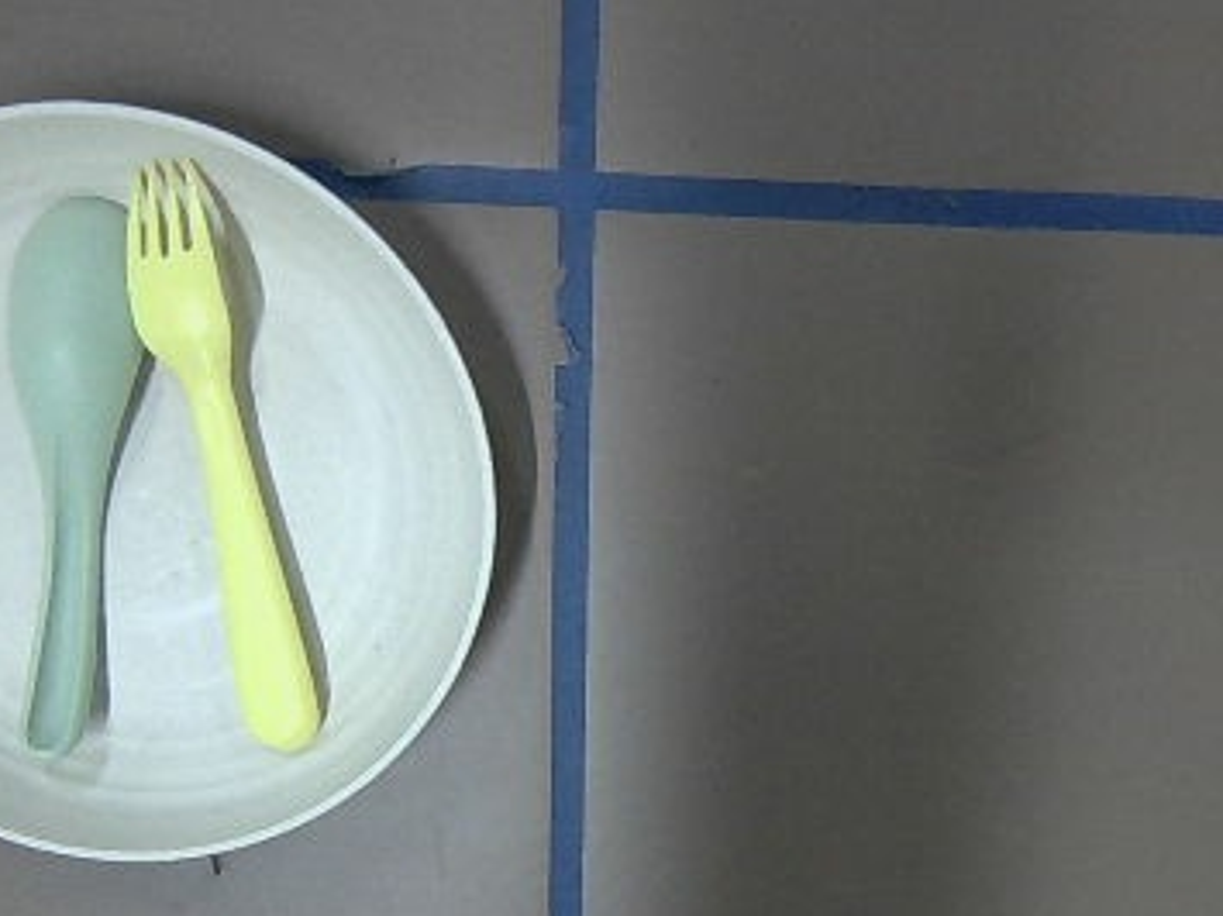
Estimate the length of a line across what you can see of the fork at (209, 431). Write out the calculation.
Actual size ≈ 15.7 cm
Opposite edges: (155, 162), (274, 746)
Size in pixels = sqrt((274 - 155)^2 + (746 - 162)^2) = 596 px
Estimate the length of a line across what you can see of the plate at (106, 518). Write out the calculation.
Actual size ≈ 20.2 cm
Opposite edges: (106, 105), (106, 859)
Size in pixels = 859 - 105 = 754 px
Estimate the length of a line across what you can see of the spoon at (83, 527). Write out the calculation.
Actual size ≈ 13.8 cm
Opposite edges: (69, 198), (91, 707)
Size in pixels = sqrt((91 - 69)^2 + (707 - 198)^2) = 509 px
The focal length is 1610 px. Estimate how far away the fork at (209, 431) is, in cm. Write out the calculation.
Depth = focal length * actual size / size in pixels = 1610 * 15.7 / 596 = 42.4 cm
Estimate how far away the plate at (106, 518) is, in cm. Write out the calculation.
Depth = focal length * actual size / size in pixels = 1610 * 20.2 / 754 = 43.1 cm
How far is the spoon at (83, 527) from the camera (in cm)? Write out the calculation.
Depth = focal length * actual size / size in pixels = 1610 * 13.8 / 509 = 43.7 cm
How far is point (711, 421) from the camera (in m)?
0.449
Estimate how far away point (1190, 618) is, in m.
0.470
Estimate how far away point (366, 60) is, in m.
0.422
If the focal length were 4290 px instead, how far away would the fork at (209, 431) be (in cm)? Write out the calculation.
Depth = focal length * actual size / size in pixels = 4290 * 15.7 / 596 = 113.0 cm
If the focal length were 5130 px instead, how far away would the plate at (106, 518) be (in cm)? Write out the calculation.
Depth = focal length * actual size / size in pixels = 5130 * 20.2 / 754 = 137.4 cm
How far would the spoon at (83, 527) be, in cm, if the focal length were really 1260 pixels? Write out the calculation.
Depth = focal length * actual size / size in pixels = 1260 * 13.8 / 509 = 34.2 cm
